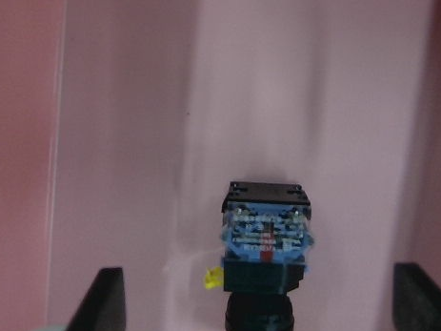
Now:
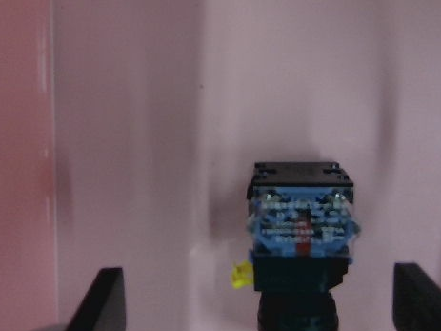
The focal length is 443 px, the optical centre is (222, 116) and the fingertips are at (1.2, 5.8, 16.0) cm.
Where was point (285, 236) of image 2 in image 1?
[251, 244]
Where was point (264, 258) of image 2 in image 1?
[233, 263]
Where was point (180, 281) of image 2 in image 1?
[159, 283]
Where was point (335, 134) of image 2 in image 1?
[299, 161]
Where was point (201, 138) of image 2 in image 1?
[185, 159]
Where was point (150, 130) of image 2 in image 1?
[142, 149]
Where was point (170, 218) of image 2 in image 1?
[153, 227]
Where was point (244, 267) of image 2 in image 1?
[216, 271]
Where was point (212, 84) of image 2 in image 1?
[197, 112]
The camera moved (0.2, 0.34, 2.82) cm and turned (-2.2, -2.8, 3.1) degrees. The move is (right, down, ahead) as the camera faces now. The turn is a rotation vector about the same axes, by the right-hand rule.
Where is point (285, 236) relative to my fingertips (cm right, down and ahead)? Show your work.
Same point in image 1: (251, 244)
Lens distortion: small, but the shift is too small to rely on once the turn is undone
Depth by eye ≈ 14.1 cm
Right of the camera = (x - centre x) · depth / focal length = (285 - 222) · 14.1 / 443 = 2.0 cm
Down from the camera = (y - centre y) · depth / focal length = (236 - 116) · 14.1 / 443 = 3.8 cm
Offset = (right, down, depth) - fingertips = (2.0, 3.8, 14.1) - (1.2, 5.8, 16.0) = (0.8, -2.0, -1.9) cm
If I closed now, would that point be between the fingertips? no
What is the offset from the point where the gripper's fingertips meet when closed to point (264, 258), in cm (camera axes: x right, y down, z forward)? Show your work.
Same point in image 1: (233, 263)
Lens distortion: small
Without the rotation = (233, 263) rotated by (2.2, 2.8, -3.1) degrees = (262, 243)
Disparity in y = 243 - 258 = -15 px
Pixels from centre = 243 - 116 = 127 px
Depth = (focal length · move down - pixels from centre · move ahead) / disparity = (443 · 0.34 - 127 · 2.82) / (-15) = (150.62 - 358.14) / (-15) = -207.52 / (-15) = 13.8 cm
Right of the camera = (x - centre x) · depth / focal length = (264 - 222) · 13.8 / 443 = 1.3 cm
Down from the camera = (y - centre y) · depth / focal length = (258 - 116) · 13.8 / 443 = 4.4 cm
Offset = (right, down, depth) - fingertips = (1.3, 4.4, 13.8) - (1.2, 5.8, 16.0) = (0.1, -1.4, -2.2) cm
If I closed now, would that point be between the fingertips? maybe
